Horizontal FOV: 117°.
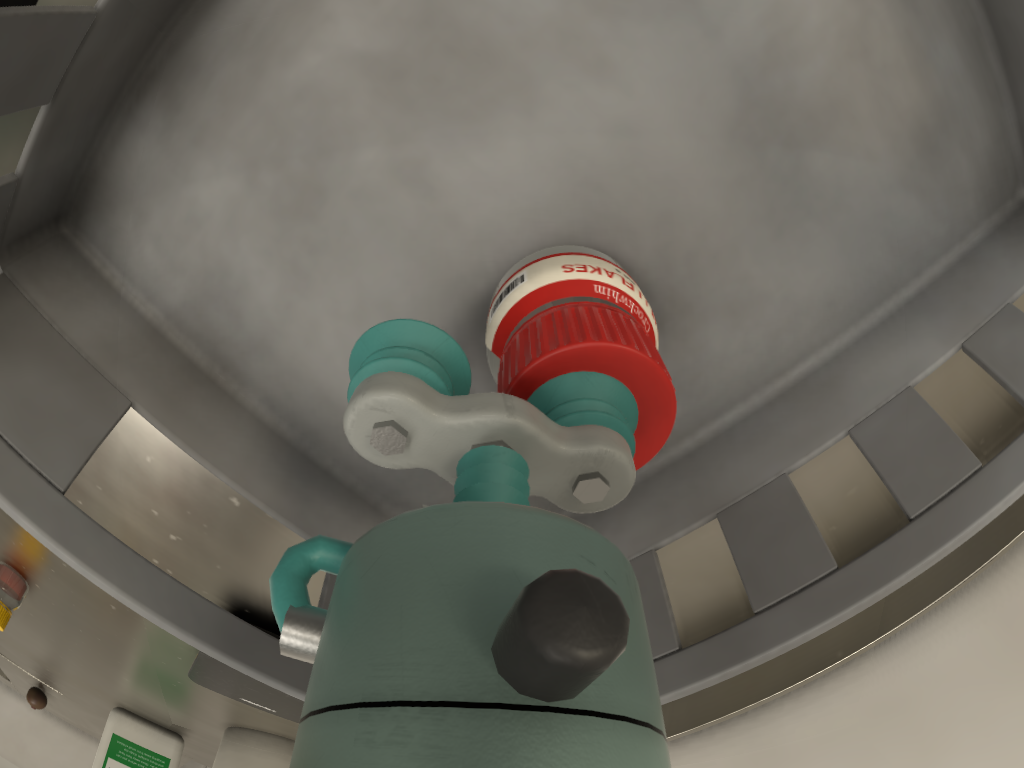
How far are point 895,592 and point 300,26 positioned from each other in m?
0.531

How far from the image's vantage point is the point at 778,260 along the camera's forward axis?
7.24 inches

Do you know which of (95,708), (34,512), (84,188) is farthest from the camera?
(95,708)

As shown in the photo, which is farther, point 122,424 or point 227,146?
point 122,424

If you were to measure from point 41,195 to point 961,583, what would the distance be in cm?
62.0

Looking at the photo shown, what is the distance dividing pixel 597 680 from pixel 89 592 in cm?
55.4

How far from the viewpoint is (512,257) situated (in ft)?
0.600

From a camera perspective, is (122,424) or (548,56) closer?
(548,56)

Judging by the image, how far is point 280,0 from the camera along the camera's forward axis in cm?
12.4

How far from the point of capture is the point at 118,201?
0.516ft

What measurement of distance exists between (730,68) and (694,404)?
0.481ft

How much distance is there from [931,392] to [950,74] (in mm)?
186

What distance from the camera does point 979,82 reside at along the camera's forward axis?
12.8cm

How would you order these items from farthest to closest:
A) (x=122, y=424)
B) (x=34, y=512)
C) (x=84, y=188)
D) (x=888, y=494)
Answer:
1. (x=888, y=494)
2. (x=122, y=424)
3. (x=84, y=188)
4. (x=34, y=512)

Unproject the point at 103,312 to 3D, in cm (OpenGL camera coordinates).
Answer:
(-17.5, 3.1, -16.4)

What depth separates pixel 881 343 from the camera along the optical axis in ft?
0.617

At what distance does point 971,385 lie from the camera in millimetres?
231

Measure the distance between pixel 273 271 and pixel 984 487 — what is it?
28.0 cm

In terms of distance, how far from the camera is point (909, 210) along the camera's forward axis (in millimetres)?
168

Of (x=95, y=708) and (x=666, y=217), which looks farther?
(x=95, y=708)

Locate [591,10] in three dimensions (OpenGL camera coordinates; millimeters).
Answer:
(26, 123, -133)

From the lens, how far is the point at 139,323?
0.588ft

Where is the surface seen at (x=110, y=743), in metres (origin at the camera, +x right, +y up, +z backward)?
(-0.723, -0.648, -0.529)
